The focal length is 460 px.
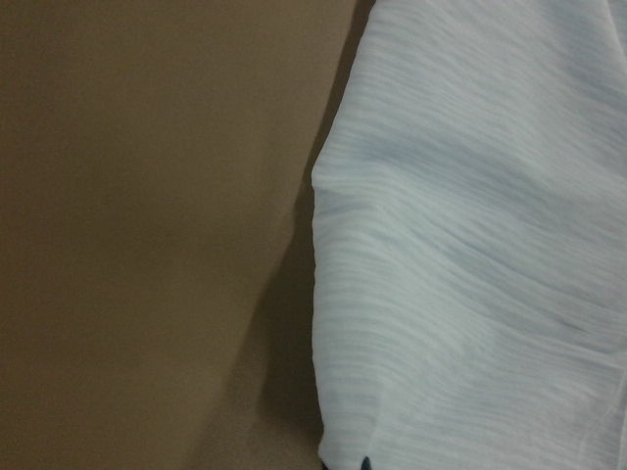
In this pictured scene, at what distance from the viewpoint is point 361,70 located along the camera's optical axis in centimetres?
20.8

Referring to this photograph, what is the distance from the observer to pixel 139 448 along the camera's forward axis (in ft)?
0.614

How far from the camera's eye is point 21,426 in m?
0.176

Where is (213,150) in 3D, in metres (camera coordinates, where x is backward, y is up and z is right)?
(-0.196, 0.038, -0.043)

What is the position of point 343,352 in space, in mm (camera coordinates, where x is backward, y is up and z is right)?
(-168, -42, 11)

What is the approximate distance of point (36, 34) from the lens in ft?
0.588

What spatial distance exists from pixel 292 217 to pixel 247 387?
0.252ft

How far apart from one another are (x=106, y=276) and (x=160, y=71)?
88 mm

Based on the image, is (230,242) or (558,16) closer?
(230,242)

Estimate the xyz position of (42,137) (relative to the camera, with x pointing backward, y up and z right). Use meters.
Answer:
(-0.179, 0.040, -0.107)

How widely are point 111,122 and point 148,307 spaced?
7.7 centimetres

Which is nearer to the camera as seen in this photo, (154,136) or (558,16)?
(154,136)

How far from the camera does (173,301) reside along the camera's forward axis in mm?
191

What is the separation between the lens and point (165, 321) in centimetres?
19.0

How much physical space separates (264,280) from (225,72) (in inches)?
3.62

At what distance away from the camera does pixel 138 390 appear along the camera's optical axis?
7.38 inches

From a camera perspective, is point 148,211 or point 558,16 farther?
point 558,16

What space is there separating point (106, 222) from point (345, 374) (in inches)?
4.42

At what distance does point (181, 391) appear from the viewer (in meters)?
0.192

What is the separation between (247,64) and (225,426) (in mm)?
158

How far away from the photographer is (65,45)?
18.2 centimetres
